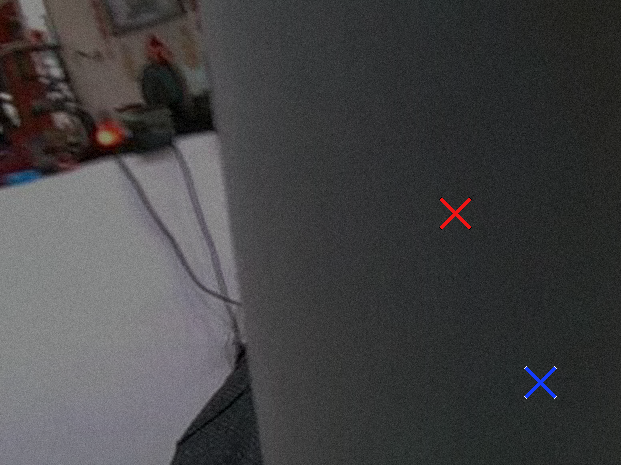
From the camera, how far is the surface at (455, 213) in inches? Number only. 1.7
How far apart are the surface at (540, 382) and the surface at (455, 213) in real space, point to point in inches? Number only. 0.6
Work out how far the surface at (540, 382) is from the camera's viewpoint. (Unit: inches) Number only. 1.7
